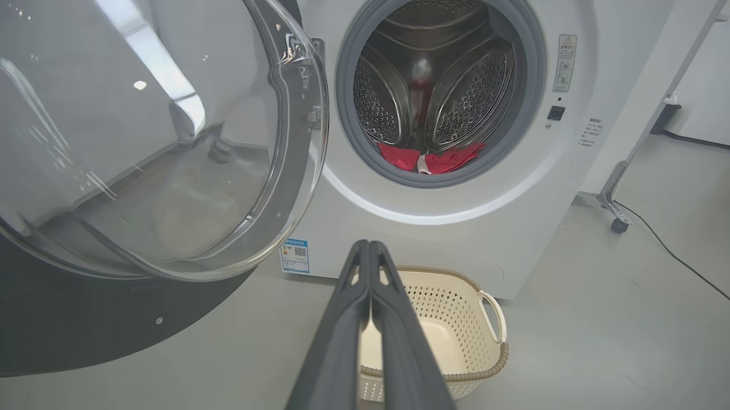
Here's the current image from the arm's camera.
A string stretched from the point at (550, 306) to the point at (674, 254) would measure 64.7cm.
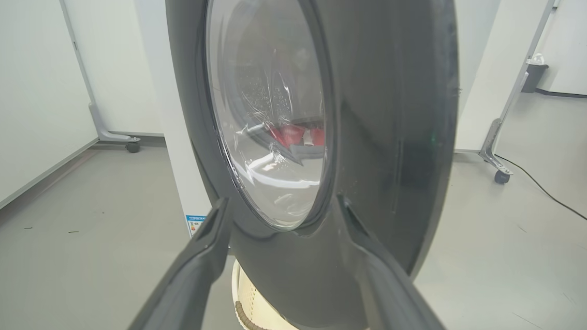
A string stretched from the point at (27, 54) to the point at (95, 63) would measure 21.9cm.
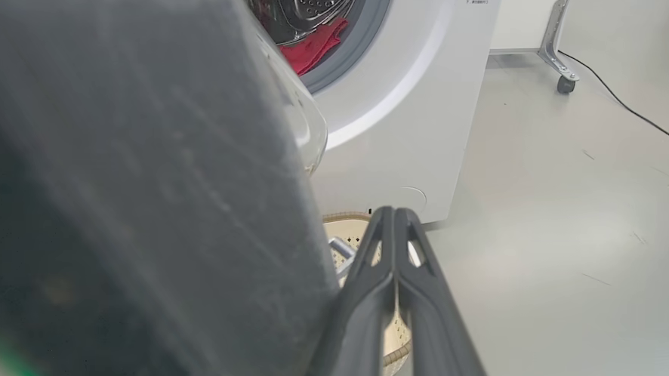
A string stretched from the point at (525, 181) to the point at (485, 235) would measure 18.6cm.
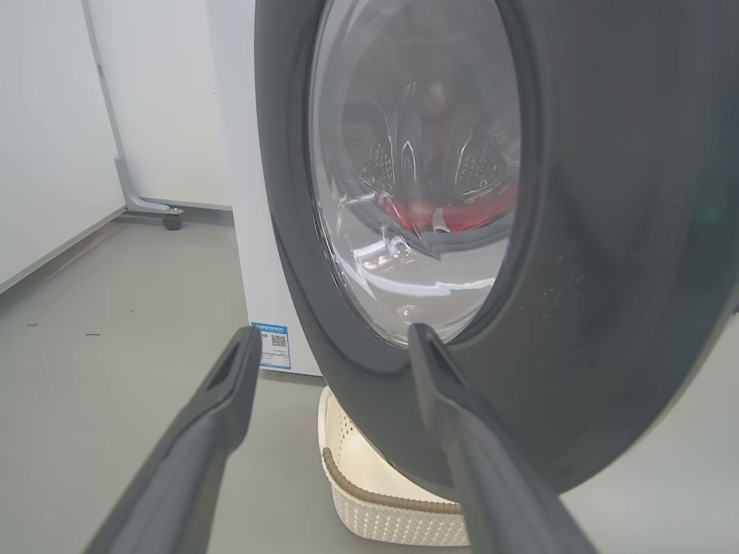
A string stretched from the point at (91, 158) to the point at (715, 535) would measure 139.5cm.
